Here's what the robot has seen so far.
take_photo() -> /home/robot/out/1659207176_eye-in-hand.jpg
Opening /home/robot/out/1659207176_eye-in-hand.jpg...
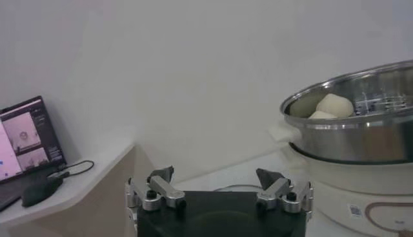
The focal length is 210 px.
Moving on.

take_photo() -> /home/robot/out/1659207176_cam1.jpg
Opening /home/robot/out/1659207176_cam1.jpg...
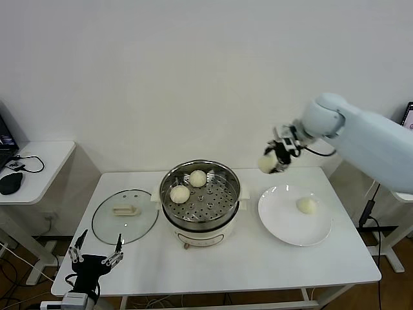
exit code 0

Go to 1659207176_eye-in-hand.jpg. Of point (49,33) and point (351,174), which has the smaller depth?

That's point (351,174).

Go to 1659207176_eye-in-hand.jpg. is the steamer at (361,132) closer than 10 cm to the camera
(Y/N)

N.

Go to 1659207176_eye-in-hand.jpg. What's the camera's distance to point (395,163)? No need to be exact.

Approximately 27 cm.

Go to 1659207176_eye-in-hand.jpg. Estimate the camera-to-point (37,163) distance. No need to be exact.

74 cm, roughly.

